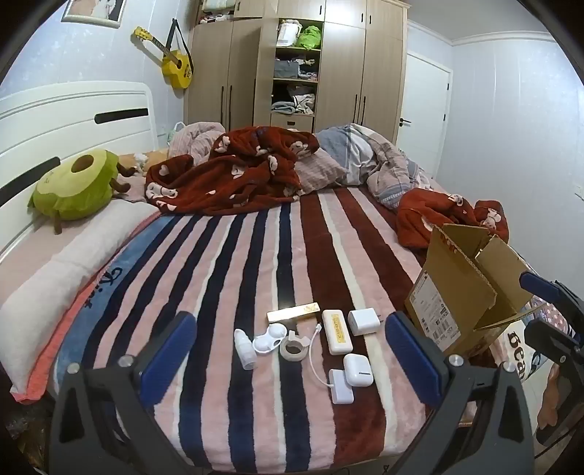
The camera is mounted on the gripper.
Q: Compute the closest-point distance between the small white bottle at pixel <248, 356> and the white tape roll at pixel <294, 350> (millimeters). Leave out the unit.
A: 36
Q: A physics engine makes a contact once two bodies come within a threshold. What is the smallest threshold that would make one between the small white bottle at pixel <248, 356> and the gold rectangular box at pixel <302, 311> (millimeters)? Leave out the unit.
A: 48
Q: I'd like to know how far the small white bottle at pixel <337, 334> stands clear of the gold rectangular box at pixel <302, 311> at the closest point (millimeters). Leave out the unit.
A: 9
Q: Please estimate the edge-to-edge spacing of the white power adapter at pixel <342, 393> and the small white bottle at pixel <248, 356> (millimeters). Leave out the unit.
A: 104
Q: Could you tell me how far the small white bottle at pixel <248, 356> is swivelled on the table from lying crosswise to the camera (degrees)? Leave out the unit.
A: 63
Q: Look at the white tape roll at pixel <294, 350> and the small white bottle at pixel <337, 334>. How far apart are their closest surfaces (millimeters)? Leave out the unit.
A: 33
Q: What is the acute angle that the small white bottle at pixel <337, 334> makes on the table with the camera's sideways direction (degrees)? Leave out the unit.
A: 85
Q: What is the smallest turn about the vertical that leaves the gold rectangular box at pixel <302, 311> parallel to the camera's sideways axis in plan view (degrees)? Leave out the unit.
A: 17
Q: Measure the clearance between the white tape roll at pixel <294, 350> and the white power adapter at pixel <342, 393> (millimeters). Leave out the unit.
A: 44
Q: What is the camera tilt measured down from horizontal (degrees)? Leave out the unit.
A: 31
